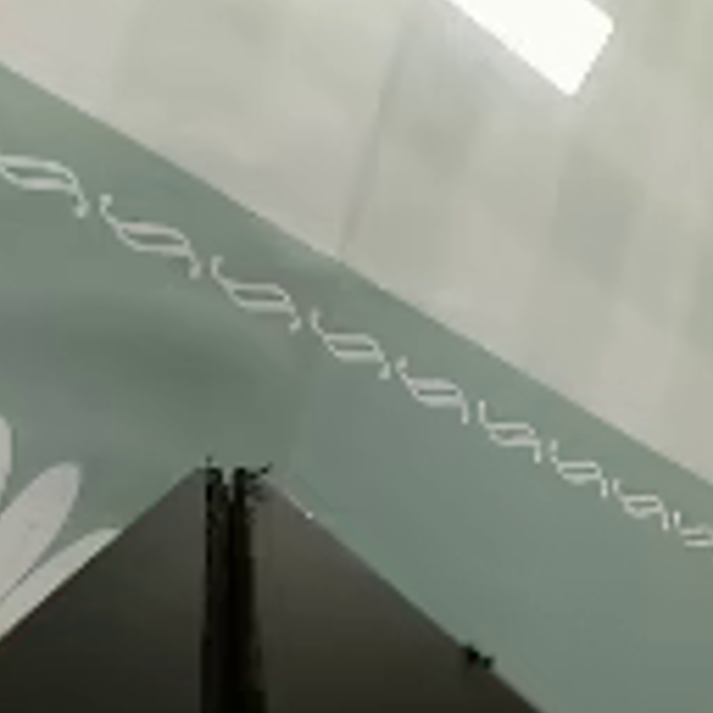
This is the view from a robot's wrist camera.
Taking depth into account, point (626,353) and point (409,309) are 9.7 centimetres apart.
Relative to the camera, point (559,13) sits at a depth of 41.0 centimetres.
The distance separating point (103,108) and point (30,392) is roughly 6.7 centimetres.
For point (470,8) versus point (30,392), closer to the camera is point (30,392).
Comparing point (626,353) and point (103,108), the smaller distance from the camera belongs to point (103,108).
The nearer to the camera, of point (136,8) and point (409,309), is point (136,8).
